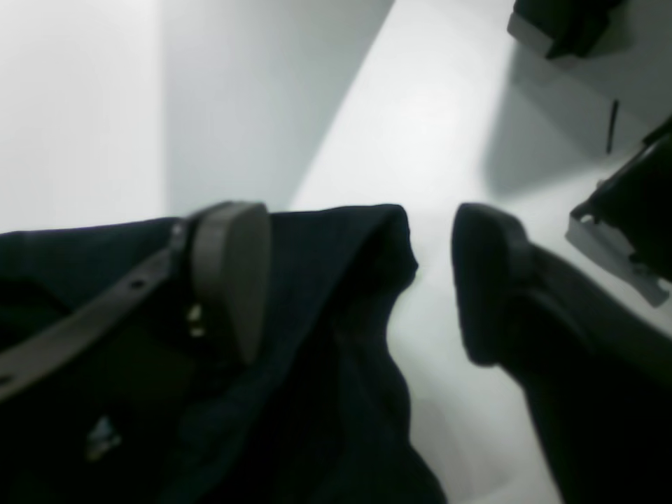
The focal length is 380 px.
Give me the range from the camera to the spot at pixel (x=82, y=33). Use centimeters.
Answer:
27.8 centimeters.
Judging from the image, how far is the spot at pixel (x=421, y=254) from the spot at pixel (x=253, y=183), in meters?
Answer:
0.117 meters.
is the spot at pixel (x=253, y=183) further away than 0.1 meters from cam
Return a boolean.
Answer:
True
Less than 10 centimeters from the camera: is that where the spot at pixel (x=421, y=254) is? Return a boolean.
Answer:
False
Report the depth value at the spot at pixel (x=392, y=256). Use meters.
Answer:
0.203 meters.
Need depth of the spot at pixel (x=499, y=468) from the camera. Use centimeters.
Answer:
21.5 centimeters.
